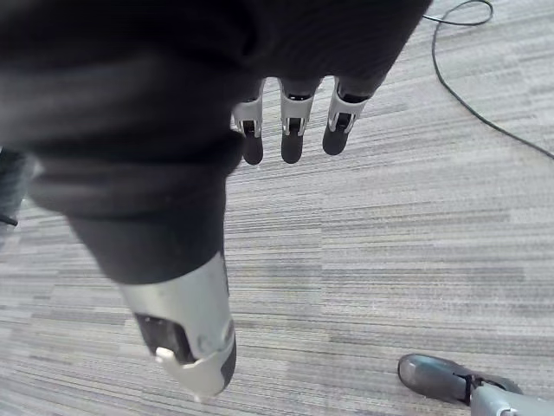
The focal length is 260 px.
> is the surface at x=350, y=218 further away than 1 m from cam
No.
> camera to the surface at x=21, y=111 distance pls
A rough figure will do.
0.04 m.
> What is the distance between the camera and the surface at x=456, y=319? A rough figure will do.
0.49 m.
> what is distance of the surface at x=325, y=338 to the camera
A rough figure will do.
0.56 m.
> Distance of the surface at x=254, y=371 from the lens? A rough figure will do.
0.59 m.
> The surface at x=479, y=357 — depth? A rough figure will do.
0.46 m.
